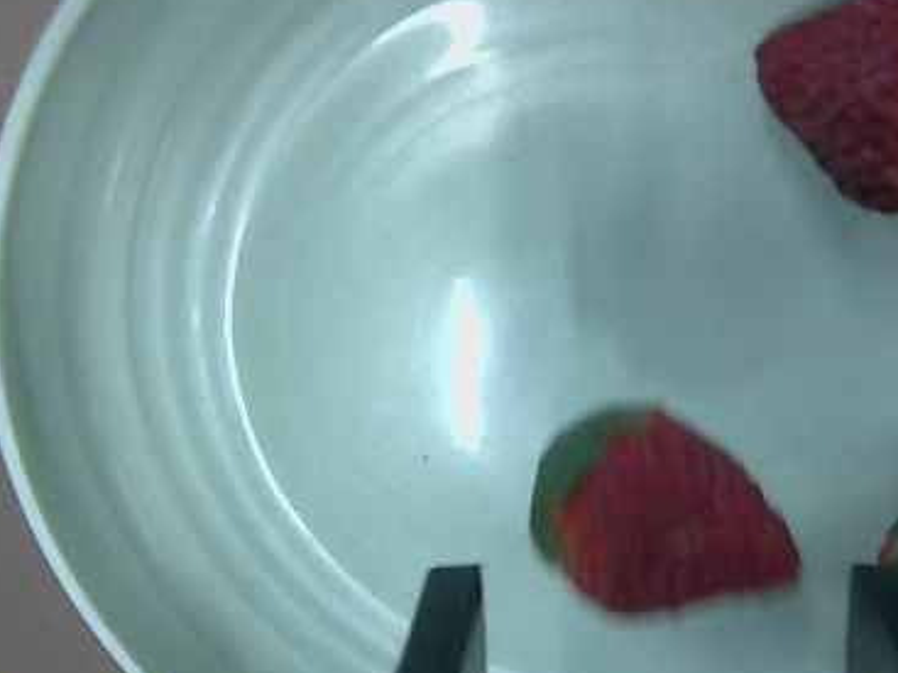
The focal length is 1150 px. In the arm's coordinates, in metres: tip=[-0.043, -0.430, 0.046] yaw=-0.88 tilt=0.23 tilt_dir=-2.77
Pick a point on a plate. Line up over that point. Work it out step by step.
Plate: pixel (397, 167)
Spot straight below the gripper: (674, 523)
Gap right in the image ≈ -0.043 m
Gap up in the image ≈ 0.055 m
Image right, in the arm's axes = (cos(yaw), sin(yaw)) = (cos(-0.88), sin(-0.88)) = (0.637, -0.771)
Image up, in the arm's axes = (-sin(yaw), cos(yaw)) = (0.771, 0.637)
Move = gap right * image right + gap up * image up = -0.043 * (0.637, -0.771) + 0.055 * (0.771, 0.637) = (0.015, 0.068) m
Target = tip + move = (-0.043, -0.430) + (0.015, 0.068) = (-0.028, -0.362) m
Length of the move = sqrt(0.015^2 + 0.068^2) = 0.070 m
Lined up to begin with (within 0.02 m)? 0.070 >= 0.02, so no
